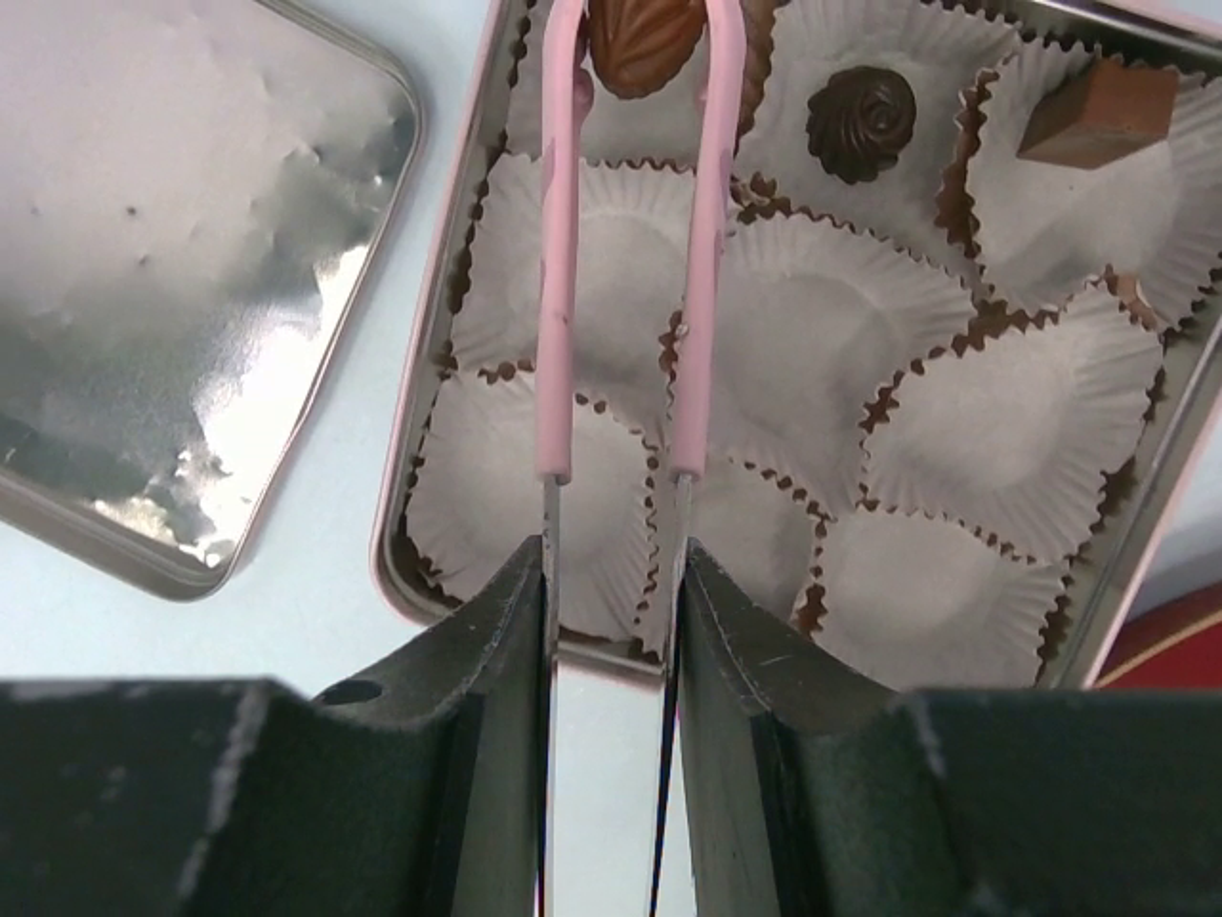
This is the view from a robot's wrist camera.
Perspective aside, which is larger in reality, the brown chocolate seen at x=863, y=115 or the paper cup seen at x=1003, y=438? Return JSON.
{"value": "paper cup"}
Which horizontal direction does the tin seen at x=210, y=153 take toward the brown chocolate seen at x=863, y=115 in this image, right or left? Return JSON.
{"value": "right"}
Across the image, toward the tin seen at x=210, y=153, which way does the paper cup seen at x=1003, y=438 need to go? Left or right? Return JSON.
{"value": "left"}
in the picture, is the paper cup seen at x=1003, y=438 down or up relative to the tin seen at x=210, y=153? Return JSON.
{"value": "down"}
On the screen, to get to the paper cup seen at x=1003, y=438, which vertical direction does the brown chocolate seen at x=863, y=115 need to take? Return JSON.
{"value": "down"}
